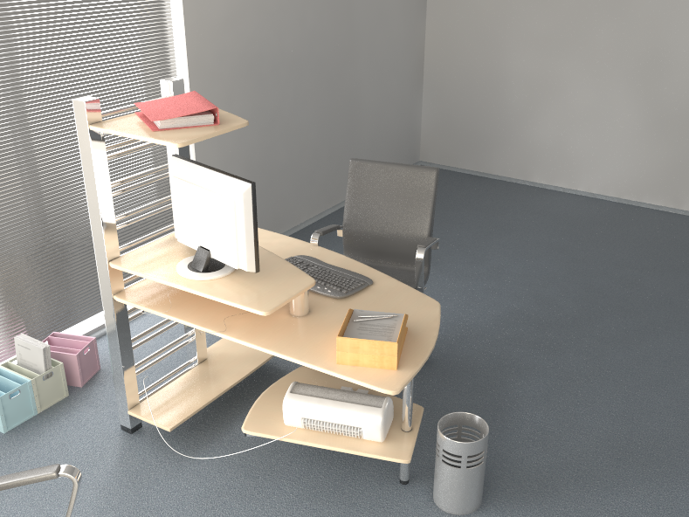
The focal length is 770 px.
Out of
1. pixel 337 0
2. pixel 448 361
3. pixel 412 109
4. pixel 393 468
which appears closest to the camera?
pixel 393 468

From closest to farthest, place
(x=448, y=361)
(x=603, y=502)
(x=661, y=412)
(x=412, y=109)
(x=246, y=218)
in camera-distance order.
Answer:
(x=246, y=218)
(x=603, y=502)
(x=661, y=412)
(x=448, y=361)
(x=412, y=109)

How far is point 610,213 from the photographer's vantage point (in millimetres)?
6375

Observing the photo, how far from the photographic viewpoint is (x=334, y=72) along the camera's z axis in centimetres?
598

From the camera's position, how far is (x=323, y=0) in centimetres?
566

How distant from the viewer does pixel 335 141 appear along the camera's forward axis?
6223mm

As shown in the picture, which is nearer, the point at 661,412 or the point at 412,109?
the point at 661,412

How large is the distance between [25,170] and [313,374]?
1782 mm

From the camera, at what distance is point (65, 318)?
4.39 m

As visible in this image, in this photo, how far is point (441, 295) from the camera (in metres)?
4.99

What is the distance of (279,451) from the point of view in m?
3.55

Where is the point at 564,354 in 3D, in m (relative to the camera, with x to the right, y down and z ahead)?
(1.25, 0.54, 4.32)

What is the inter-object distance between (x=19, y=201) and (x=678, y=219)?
4928mm

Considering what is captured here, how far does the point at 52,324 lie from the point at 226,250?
169 cm

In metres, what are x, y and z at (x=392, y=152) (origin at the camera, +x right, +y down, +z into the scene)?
(0.44, -0.97, 7.08)

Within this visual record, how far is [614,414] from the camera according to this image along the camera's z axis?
3.80m

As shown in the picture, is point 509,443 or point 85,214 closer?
point 509,443

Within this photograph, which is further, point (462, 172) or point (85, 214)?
point (462, 172)

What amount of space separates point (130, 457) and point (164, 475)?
0.22 metres

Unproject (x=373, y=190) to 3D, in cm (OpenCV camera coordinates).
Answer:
(15, -36, 411)

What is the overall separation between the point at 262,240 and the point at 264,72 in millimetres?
1778

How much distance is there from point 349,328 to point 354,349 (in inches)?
6.0

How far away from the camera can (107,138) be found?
14.3ft
